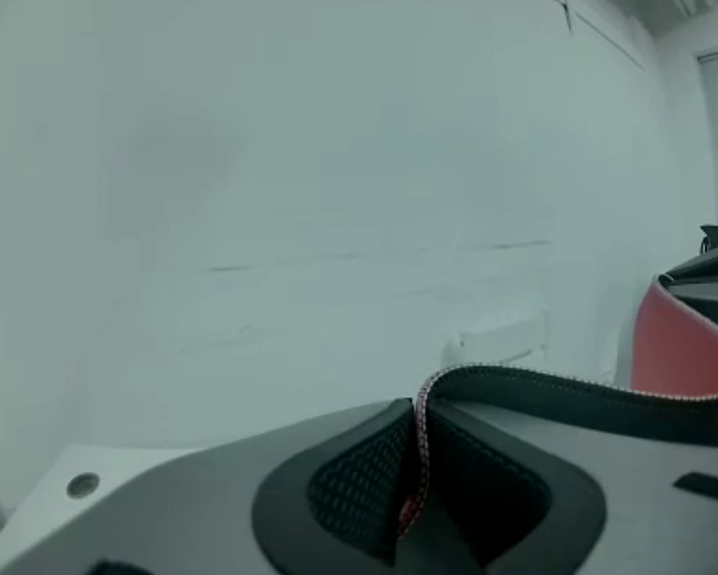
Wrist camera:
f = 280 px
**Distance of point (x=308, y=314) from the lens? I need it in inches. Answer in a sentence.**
Seen from the camera, point (x=308, y=314) lies at a depth of 25.0 in.

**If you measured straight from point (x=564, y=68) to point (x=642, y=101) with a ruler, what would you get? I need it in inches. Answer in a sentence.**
Between point (x=564, y=68) and point (x=642, y=101), the distance is 34.4 in.

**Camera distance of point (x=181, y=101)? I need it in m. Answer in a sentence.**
The distance between the lens and point (x=181, y=101) is 0.490 m.

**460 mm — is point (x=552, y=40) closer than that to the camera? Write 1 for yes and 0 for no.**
0

